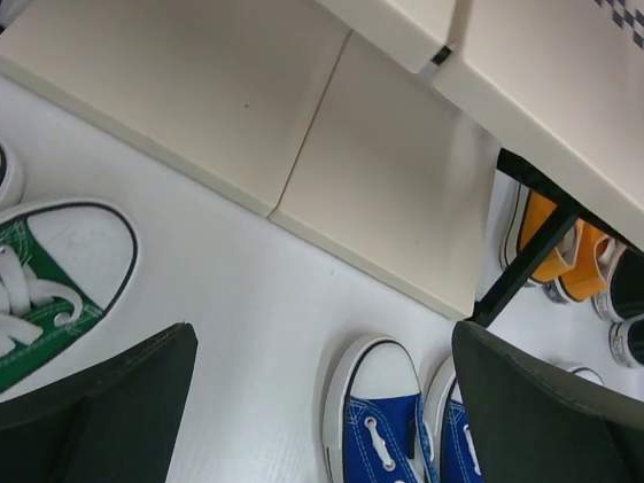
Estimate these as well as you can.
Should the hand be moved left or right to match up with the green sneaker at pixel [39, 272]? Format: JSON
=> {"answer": "left"}
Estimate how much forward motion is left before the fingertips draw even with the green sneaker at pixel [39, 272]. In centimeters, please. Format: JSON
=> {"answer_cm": 8.8}
